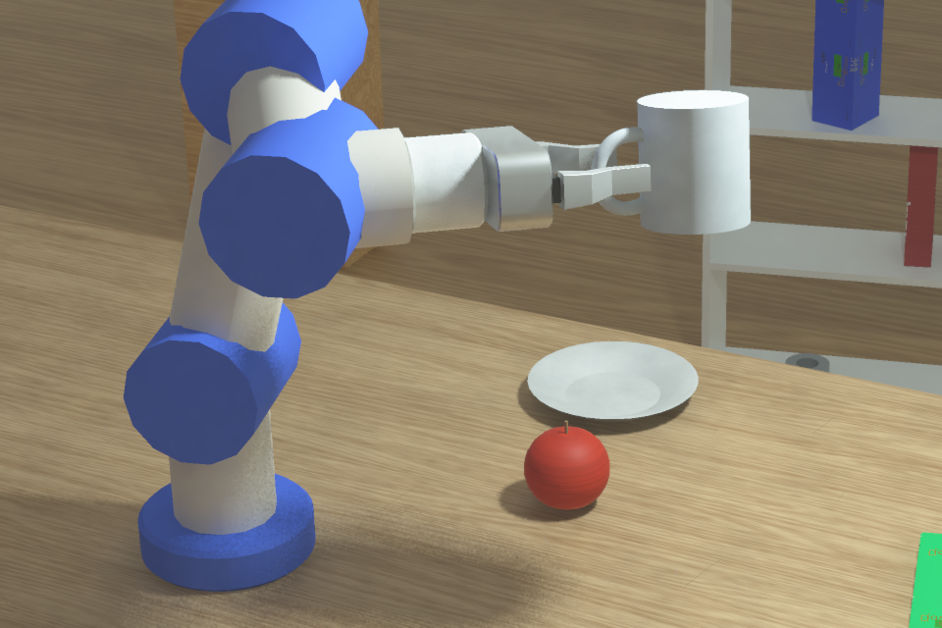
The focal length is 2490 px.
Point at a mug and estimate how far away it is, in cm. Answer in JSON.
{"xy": [688, 162], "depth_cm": 166.7}
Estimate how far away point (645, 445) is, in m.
2.04
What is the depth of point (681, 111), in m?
1.66
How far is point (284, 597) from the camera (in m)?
1.84
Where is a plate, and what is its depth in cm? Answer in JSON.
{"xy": [612, 381], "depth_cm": 213.2}
